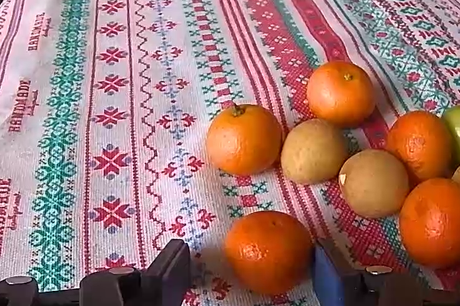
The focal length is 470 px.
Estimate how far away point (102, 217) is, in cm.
18.2
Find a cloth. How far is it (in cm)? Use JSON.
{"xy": [72, 167], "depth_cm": 19.9}
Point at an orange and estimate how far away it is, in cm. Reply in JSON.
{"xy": [269, 249], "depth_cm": 14.9}
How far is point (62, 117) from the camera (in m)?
0.222
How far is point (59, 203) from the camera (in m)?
0.184
